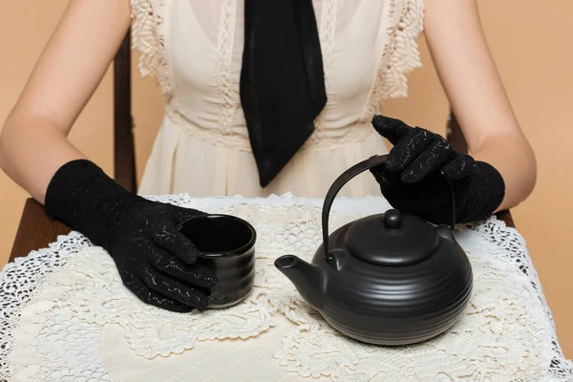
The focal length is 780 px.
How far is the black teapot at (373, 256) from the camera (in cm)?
80.5
